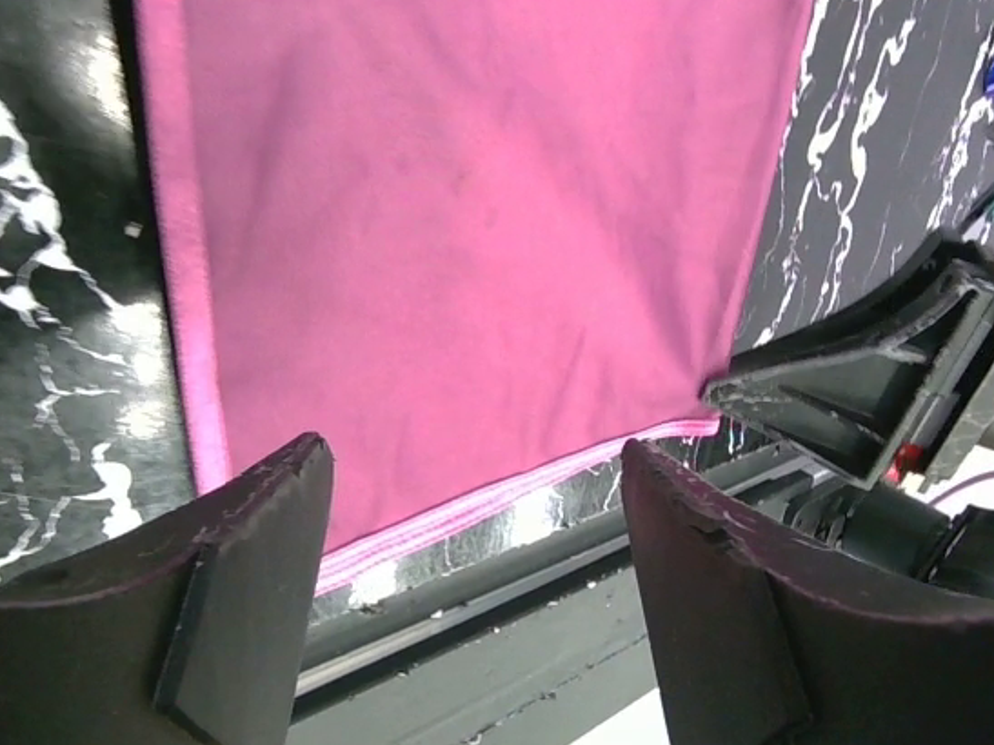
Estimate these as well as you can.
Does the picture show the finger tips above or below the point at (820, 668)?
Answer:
Above
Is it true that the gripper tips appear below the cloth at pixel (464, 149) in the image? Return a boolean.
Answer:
True
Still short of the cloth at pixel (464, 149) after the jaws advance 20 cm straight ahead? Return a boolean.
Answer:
False
